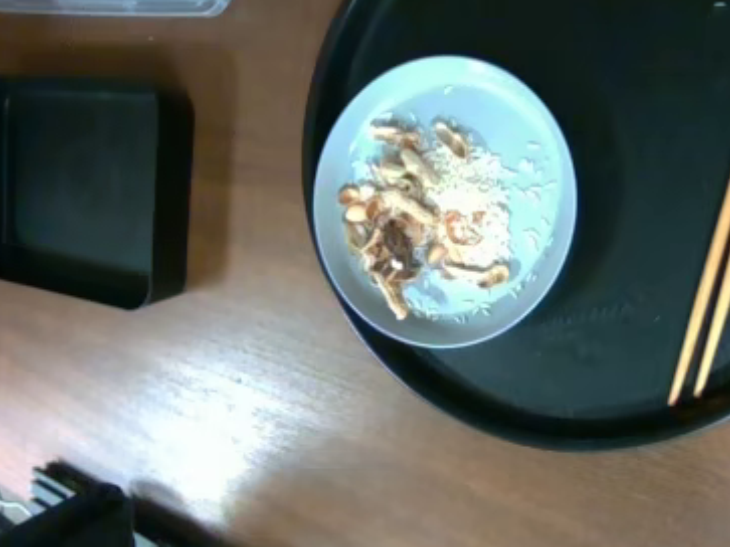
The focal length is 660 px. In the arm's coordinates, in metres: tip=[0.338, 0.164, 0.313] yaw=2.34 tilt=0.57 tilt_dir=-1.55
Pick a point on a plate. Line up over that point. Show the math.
Plate: at (455, 91)
Spot straight below the gripper: (671, 315)
Error right in the image: about -0.137 m
Error up in the image: about 0.141 m
Image right, in the arm's axes = (cos(yaw), sin(yaw)) = (cos(2.34), sin(2.34)) = (-0.696, 0.718)
Image up, in the arm's axes = (-sin(yaw), cos(yaw)) = (-0.718, -0.696)
Move = error right * image right + error up * image up = -0.137 * (-0.696, 0.718) + 0.141 * (-0.718, -0.696) = (-0.006, -0.197) m
Goal = tip + move = (0.338, 0.164) + (-0.006, -0.197) = (0.332, -0.033) m
Distance to move = sqrt((-0.006)^2 + (-0.197)^2) = 0.197 m
Lined up before moving (within 0.02 m)? 0.197 >= 0.02, so no
